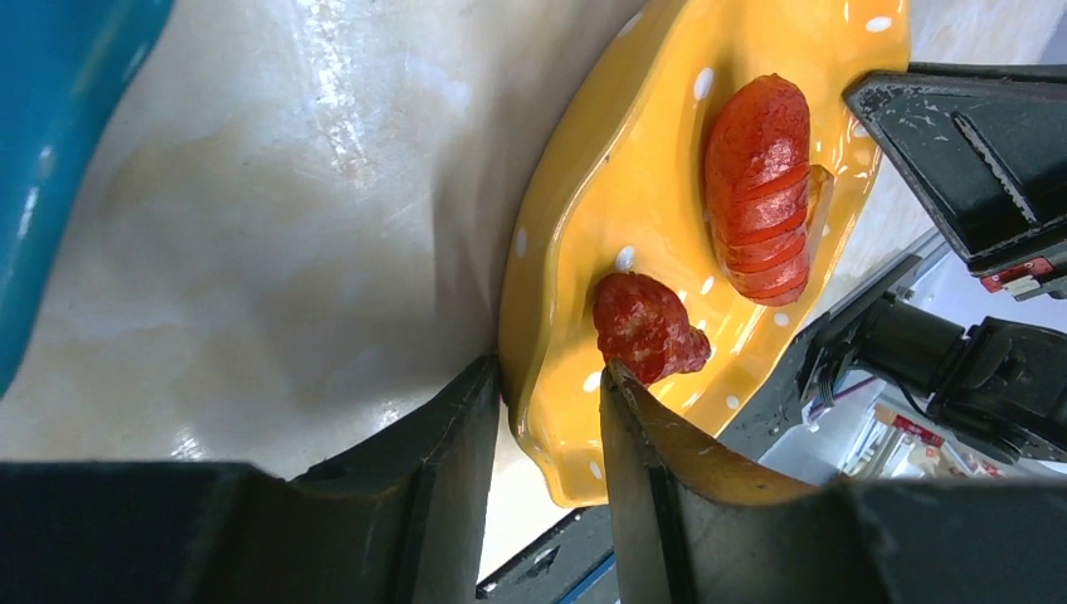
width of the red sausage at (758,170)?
28 mm
